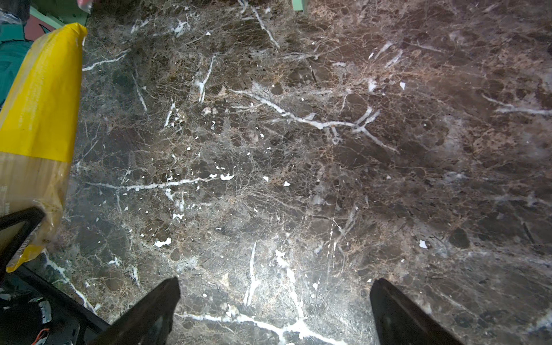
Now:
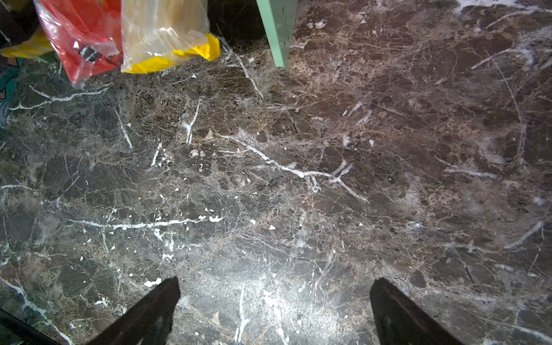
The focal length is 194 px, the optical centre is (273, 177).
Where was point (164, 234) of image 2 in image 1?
[175, 194]
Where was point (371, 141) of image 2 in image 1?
[402, 84]
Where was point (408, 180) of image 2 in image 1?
[447, 125]
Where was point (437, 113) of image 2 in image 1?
[486, 46]
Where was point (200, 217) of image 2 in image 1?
[211, 176]
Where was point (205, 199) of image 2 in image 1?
[216, 157]
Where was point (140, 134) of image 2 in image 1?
[155, 96]
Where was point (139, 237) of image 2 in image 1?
[150, 198]
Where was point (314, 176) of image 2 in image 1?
[334, 126]
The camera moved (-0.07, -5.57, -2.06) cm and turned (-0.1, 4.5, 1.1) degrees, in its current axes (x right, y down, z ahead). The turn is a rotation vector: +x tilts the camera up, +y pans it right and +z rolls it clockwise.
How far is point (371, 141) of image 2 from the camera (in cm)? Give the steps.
Match in image 1: (402, 84)
Lens distortion: small
With the camera's turn undone = (402, 84) rotated by (0.1, -4.5, -1.1) degrees = (379, 86)
Parallax in y = 86 - 141 = -55 px
Pixels from centre = 86 - 177 = -91 px
Depth = (focal length × move down - pixels from centre × move ahead) / parallax = (194 × (-5.57) - (-91) × (-2.06)) / (-55) = (-1080.58 - 187.46) / (-55) = -1268.04 / (-55) = 23.1 cm
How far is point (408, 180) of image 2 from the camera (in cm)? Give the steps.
Match in image 1: (447, 125)
Lens distortion: small
With the camera's turn undone = (447, 125) rotated by (0.1, -4.5, -1.1) degrees = (420, 125)
Parallax in y = 125 - 180 = -55 px
Pixels from centre = 125 - 177 = -52 px
Depth = (focal length × move down - pixels from centre × move ahead) / parallax = (194 × (-5.57) - (-52) × (-2.06)) / (-55) = (-1080.58 - 107.12) / (-55) = -1187.7 / (-55) = 21.6 cm
